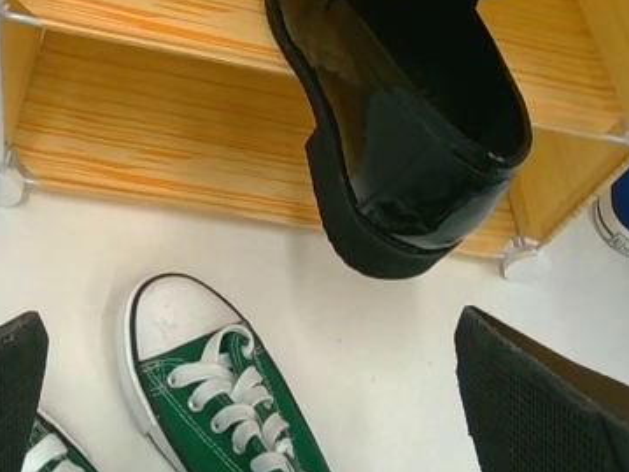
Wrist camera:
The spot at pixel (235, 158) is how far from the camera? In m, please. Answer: 0.528 meters
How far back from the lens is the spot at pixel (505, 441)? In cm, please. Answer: 12.1 centimeters
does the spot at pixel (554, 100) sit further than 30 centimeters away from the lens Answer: yes
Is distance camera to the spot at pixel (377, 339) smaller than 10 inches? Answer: no
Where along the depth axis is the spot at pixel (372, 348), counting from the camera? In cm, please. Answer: 48.9 centimeters
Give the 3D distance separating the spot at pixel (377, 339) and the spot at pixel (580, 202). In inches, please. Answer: 6.9 inches
